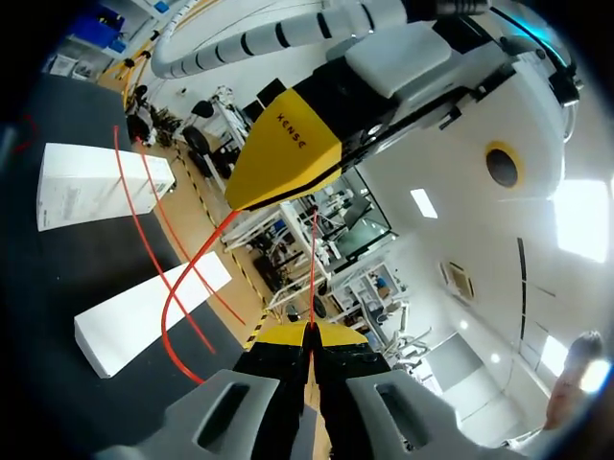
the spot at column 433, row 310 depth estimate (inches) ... 164
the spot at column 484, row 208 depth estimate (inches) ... 67
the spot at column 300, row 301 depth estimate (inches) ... 113
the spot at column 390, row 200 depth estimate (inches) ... 189
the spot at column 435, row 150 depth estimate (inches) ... 84
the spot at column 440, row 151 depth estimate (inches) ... 80
